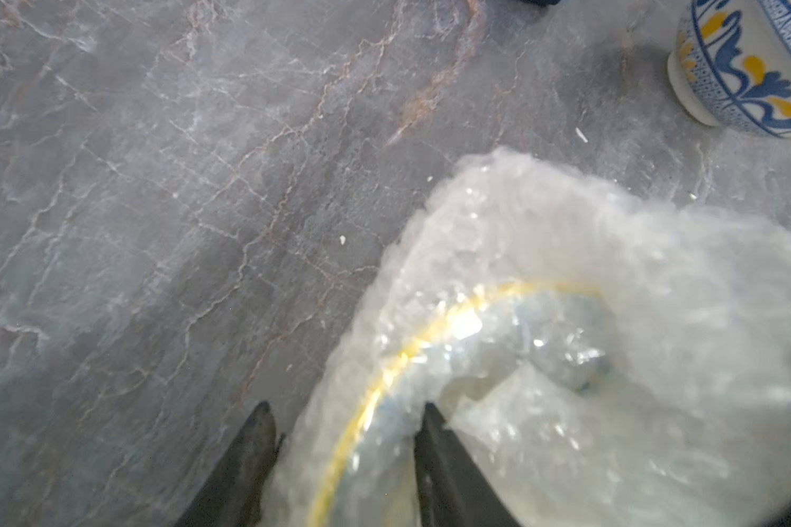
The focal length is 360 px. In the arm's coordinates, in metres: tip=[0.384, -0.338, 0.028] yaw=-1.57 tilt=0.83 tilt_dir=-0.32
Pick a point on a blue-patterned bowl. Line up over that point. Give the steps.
Blue-patterned bowl: pixel (762, 40)
Spot straight below the gripper: (343, 413)
Offset right in the picture ≈ 0.191 m
Offset up in the picture ≈ 0.140 m
Picture right, in the arm's axes = (cos(yaw), sin(yaw)) = (cos(-1.57), sin(-1.57)) = (0.001, -1.000)
Picture up, in the arm's axes = (-sin(yaw), cos(yaw)) = (1.000, 0.001)
Move = offset right × picture right + offset up × picture up = 0.191 × (0.001, -1.000) + 0.140 × (1.000, 0.001) = (0.140, -0.191) m
New position = tip + move = (0.384, -0.338) + (0.140, -0.191) = (0.524, -0.529) m
Length of the move = √(0.140² + (-0.191)²) = 0.237 m
Lined up to begin with (within 0.02 m)? 0.237 ≥ 0.02, so no
